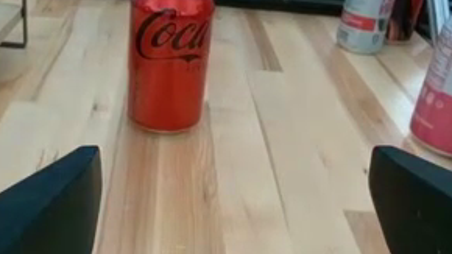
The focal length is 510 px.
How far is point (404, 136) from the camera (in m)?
0.456
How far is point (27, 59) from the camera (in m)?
0.517
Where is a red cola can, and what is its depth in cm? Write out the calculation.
Location: (169, 50)
Endpoints: (129, 49), (207, 54)
Size in the image = √((207 - 129)² + (54 - 49)²) = 78 px
Physical size ≈ 6.0 cm
Depth = focal length × physical size / size in the image = 510 × 6.0 / 78 = 39.2 cm
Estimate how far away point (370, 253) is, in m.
0.317
